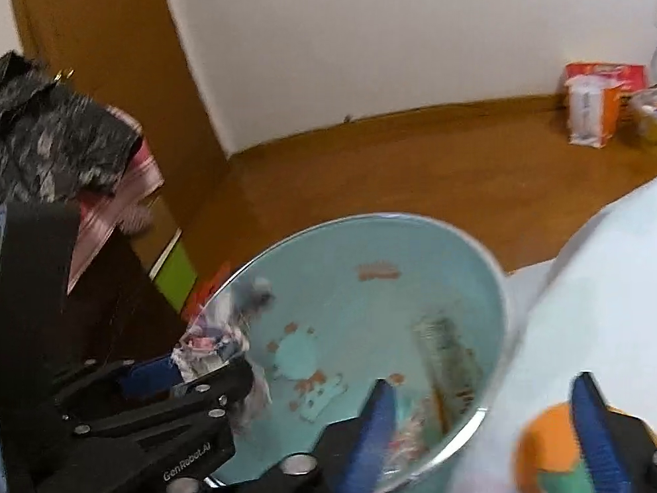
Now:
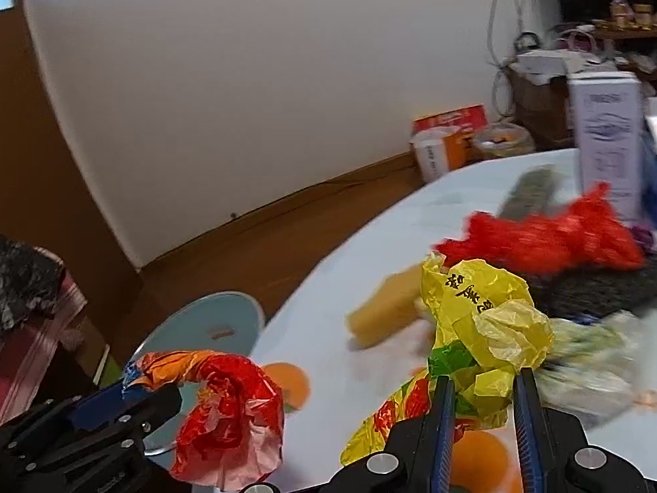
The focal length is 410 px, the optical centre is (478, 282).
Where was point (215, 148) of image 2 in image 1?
[342, 45]
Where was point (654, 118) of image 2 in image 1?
out of view
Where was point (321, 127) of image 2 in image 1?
[466, 46]
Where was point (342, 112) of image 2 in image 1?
[491, 36]
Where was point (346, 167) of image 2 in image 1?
[483, 94]
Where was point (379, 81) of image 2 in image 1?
[539, 14]
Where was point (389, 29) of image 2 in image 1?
out of view
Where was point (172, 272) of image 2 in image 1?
[267, 165]
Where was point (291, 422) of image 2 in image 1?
out of view
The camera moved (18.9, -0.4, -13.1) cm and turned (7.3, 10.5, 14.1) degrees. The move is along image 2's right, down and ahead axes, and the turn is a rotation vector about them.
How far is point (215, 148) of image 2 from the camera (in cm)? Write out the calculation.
Same point in image 1: (342, 45)
Lens distortion: too large to triangulate
Depth by eye ~ 169.3 cm
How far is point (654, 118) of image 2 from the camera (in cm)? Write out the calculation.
Same point in image 1: out of view, so can't triangulate
Depth by eye ~ 30.0 cm
